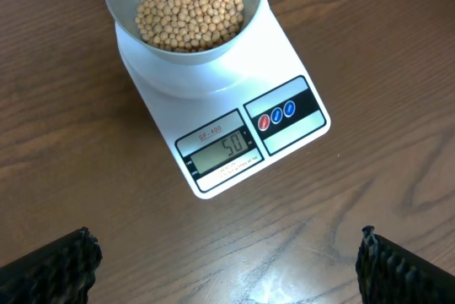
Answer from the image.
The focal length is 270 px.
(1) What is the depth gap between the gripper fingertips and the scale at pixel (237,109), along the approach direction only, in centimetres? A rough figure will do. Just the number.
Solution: 18
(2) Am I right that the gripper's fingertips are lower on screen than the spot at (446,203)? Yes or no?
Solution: yes
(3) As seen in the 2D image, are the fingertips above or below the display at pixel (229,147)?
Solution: below
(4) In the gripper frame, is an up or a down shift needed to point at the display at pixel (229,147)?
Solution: down
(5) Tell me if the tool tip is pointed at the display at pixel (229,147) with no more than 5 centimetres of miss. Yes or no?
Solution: yes
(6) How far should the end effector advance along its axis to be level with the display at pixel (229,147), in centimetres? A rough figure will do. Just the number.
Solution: 16
